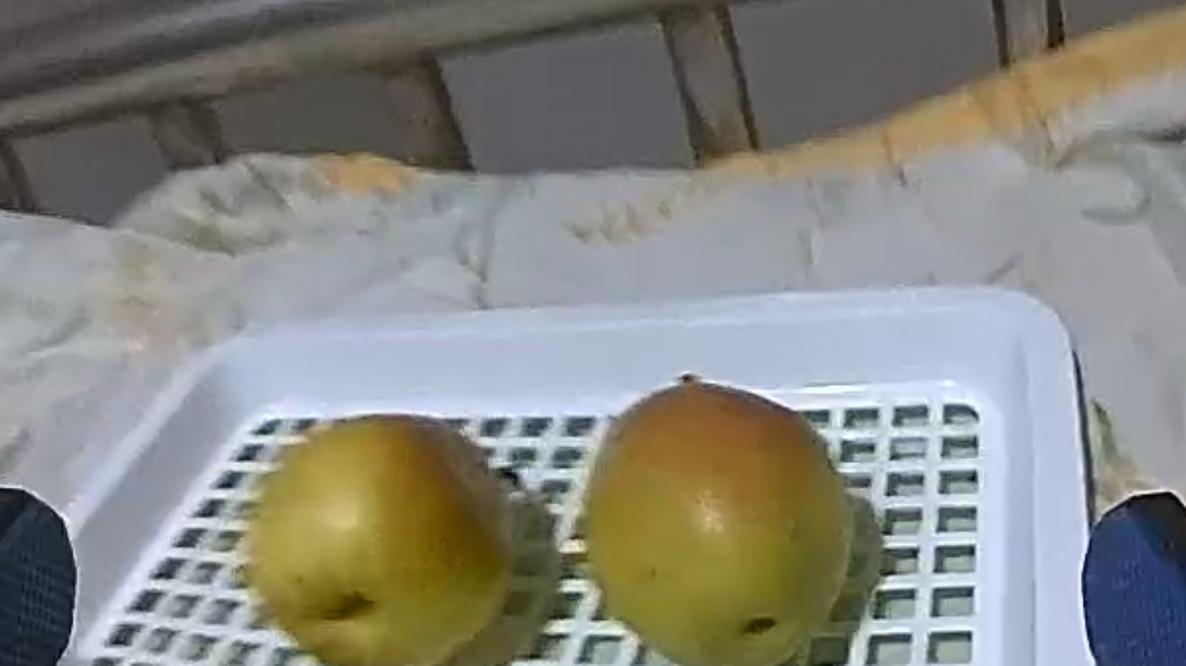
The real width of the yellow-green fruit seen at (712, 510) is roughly 6.6 centimetres.
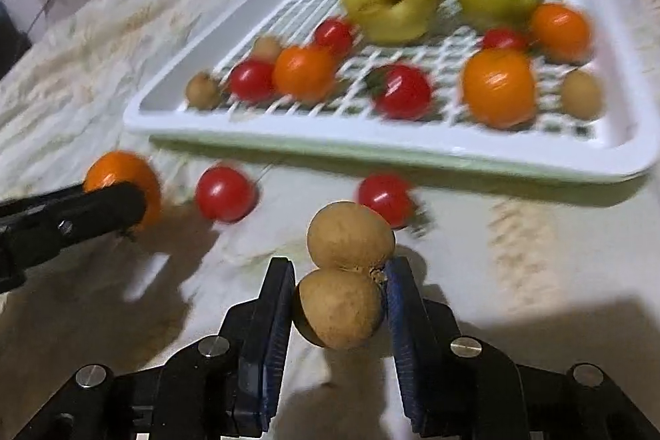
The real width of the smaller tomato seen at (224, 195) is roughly 3.0 centimetres.
